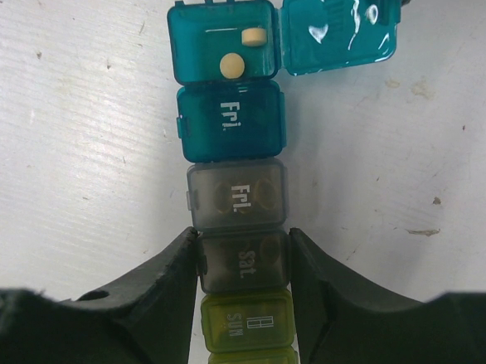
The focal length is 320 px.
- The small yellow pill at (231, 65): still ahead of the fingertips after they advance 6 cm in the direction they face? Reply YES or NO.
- NO
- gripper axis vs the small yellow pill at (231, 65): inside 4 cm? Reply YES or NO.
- NO
